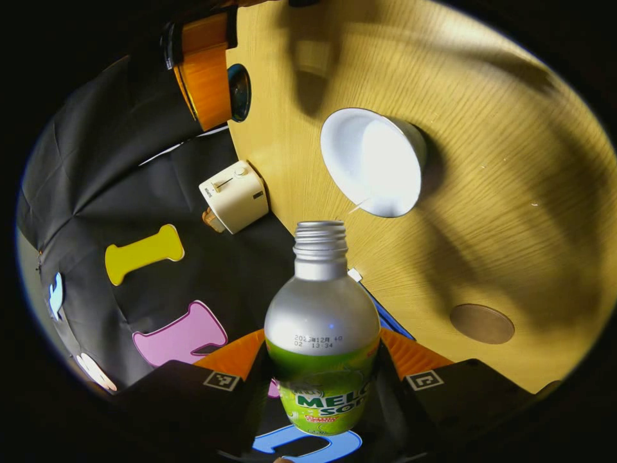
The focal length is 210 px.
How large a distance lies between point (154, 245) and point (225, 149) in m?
0.402

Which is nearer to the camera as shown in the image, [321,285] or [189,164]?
[321,285]

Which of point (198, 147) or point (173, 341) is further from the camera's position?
point (198, 147)

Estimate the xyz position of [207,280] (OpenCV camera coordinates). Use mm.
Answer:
(-259, 139, 464)

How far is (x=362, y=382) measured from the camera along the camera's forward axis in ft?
0.246

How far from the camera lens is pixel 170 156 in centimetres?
50.1

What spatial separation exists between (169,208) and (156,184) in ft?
0.338

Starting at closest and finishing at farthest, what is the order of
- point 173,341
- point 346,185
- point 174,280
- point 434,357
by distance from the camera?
point 434,357, point 346,185, point 173,341, point 174,280

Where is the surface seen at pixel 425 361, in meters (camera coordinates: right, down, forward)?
(0.056, 0.073, 0.069)

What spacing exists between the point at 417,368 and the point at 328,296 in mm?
61

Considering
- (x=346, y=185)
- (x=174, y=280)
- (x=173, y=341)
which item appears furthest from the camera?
(x=174, y=280)

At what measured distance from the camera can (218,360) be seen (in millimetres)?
78

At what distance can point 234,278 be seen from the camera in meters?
0.475

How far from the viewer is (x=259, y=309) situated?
432mm

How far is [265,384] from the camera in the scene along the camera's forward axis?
0.247 ft

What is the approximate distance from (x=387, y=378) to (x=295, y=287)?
0.068 meters

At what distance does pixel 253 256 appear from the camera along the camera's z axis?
0.516m

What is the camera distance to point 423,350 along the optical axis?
0.262 feet

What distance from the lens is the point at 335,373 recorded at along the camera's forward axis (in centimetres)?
7.1

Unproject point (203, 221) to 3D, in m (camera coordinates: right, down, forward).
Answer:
(-0.310, -0.034, 0.548)

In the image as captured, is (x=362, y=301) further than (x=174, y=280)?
No

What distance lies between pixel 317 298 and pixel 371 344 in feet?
0.125
